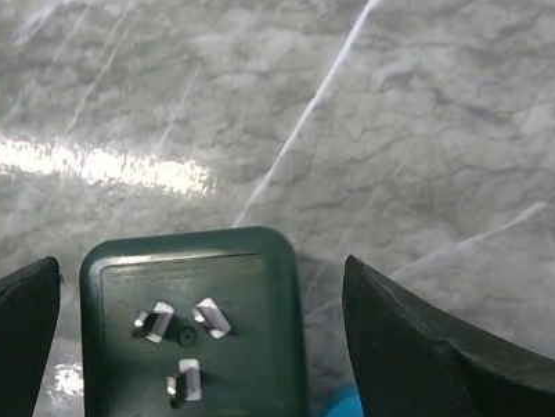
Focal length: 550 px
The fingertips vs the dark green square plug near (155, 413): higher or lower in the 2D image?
higher

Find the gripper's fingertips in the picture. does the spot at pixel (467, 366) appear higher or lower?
lower

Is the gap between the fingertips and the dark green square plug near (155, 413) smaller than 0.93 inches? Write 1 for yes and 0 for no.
0

